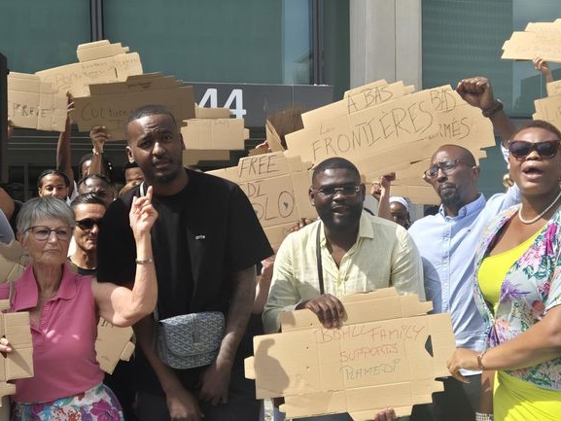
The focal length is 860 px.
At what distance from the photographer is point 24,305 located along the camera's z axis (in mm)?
3456

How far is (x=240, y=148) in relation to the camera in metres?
5.80

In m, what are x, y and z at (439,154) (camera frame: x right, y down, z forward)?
(0.88, -0.31, 4.68)

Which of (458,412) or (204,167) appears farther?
(204,167)

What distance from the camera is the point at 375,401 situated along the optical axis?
356 cm

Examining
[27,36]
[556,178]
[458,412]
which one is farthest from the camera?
[27,36]

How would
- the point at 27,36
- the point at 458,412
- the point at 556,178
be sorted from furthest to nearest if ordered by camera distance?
the point at 27,36, the point at 458,412, the point at 556,178

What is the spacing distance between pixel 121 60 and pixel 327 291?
9.83ft

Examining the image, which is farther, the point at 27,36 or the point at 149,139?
the point at 27,36

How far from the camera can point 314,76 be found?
420 inches

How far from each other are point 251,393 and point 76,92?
3118mm

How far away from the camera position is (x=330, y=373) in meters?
3.57

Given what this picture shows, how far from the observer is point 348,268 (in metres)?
3.77

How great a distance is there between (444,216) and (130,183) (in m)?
2.03

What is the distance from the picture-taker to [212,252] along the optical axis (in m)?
3.50

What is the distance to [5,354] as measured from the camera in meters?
3.27

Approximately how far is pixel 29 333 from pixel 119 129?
8.12 feet

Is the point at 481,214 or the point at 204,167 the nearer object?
the point at 481,214

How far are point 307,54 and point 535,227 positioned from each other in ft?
26.0

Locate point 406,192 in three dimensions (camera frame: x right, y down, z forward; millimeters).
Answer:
(853, -118, 5748)

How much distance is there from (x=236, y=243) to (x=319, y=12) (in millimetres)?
7568

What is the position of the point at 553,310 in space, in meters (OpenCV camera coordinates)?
(0.92, 0.34, 2.85)

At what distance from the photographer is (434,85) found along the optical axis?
1091 cm
